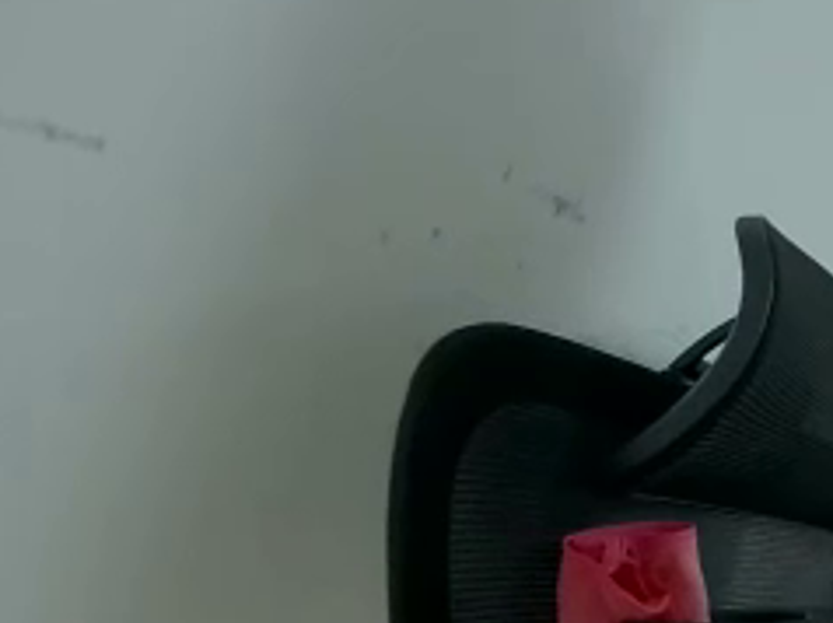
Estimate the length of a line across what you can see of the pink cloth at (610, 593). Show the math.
Real size ≈ 7.5 cm
Edges: (558, 593), (705, 593)
Size in pixels = 705 - 558 = 147 px
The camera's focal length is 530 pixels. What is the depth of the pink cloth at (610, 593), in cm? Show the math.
Depth = focal length * real size / size in pixels = 530 * 7.5 / 147 = 27.0 cm
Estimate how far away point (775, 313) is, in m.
0.220
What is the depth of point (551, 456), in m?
0.296
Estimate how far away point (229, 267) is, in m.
0.233
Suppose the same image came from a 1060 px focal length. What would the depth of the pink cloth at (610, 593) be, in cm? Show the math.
Depth = focal length * real size / size in pixels = 1060 * 7.5 / 147 = 54.1 cm
